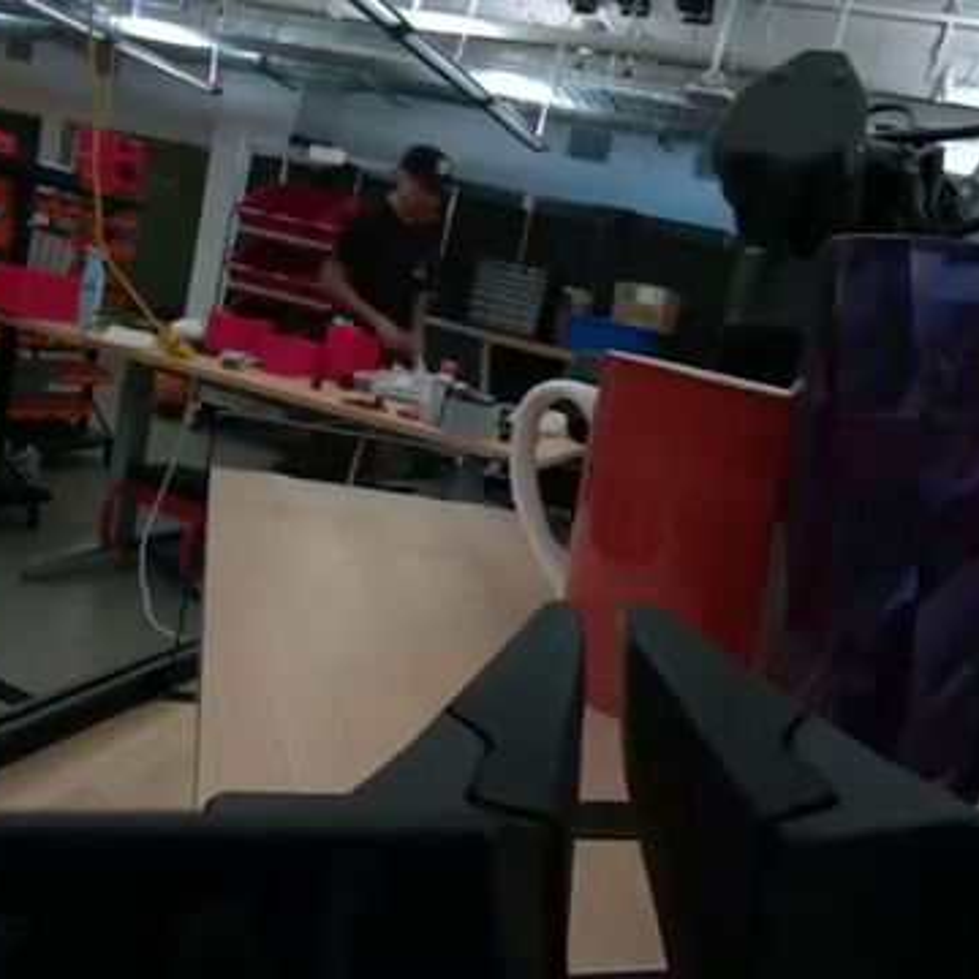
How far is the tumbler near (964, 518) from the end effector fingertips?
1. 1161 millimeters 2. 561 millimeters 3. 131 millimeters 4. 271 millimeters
3.
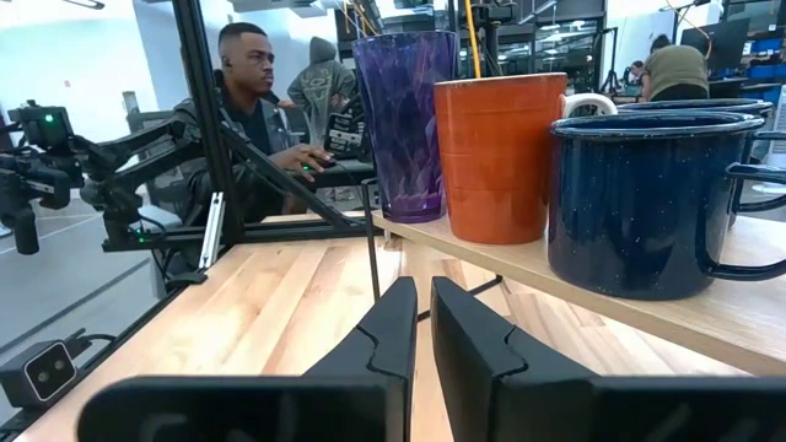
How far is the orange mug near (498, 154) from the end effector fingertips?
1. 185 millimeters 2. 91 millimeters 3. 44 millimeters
1.
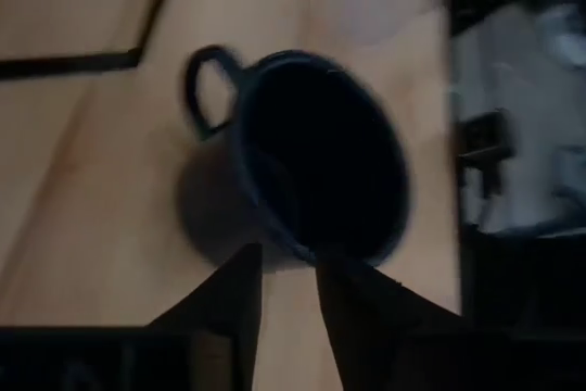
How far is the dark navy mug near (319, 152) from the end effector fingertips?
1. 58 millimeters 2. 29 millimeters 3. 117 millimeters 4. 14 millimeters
3.
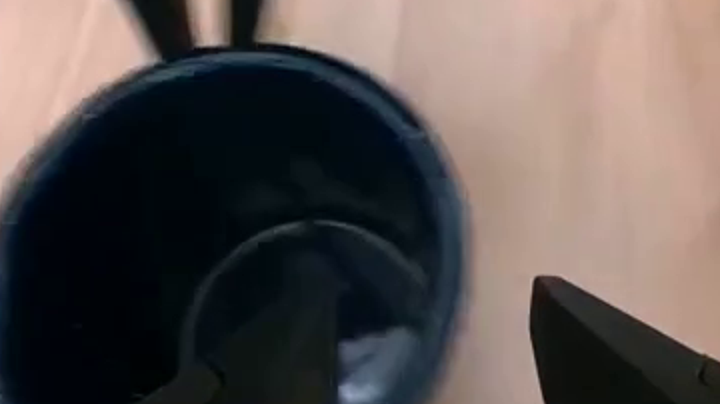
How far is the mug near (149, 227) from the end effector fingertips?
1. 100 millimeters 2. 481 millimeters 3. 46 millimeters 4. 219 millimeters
1.
